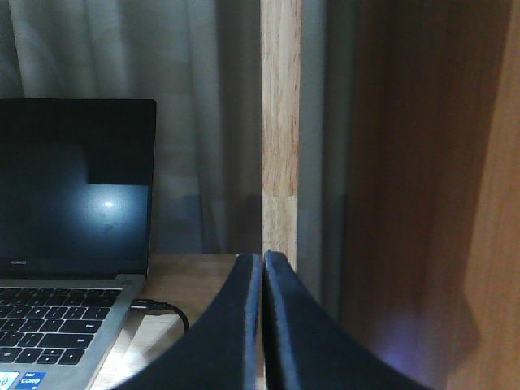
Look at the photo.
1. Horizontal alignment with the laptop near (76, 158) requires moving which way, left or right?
To reach the laptop near (76, 158), the hand has to go left.
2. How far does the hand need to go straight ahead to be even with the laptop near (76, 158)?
Along the gripper's pointing direction, the laptop near (76, 158) lies ahead of the fingertips by 370 millimetres.
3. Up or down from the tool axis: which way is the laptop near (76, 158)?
In the gripper's frame, the vertical direction toward the laptop near (76, 158) is down.
